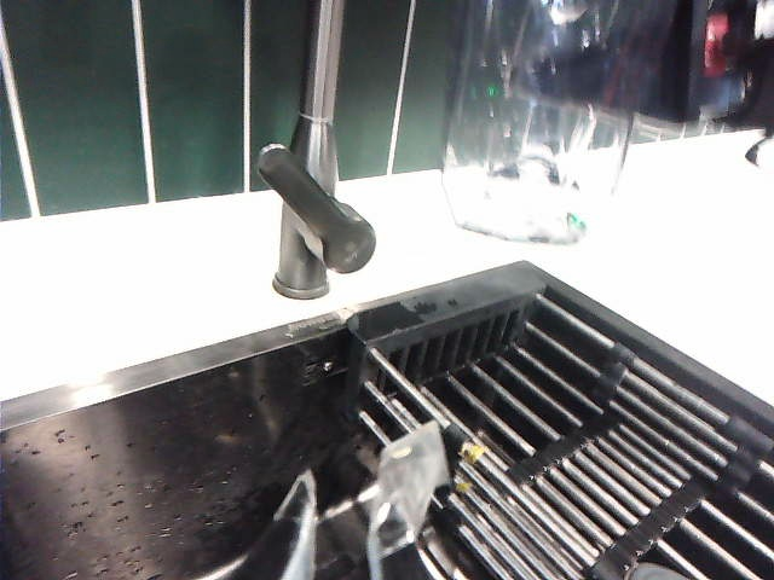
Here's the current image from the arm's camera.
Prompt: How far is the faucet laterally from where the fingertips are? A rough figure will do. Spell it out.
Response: left: forty-two millimetres

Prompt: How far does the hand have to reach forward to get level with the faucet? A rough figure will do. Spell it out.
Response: two hundred sixty-five millimetres

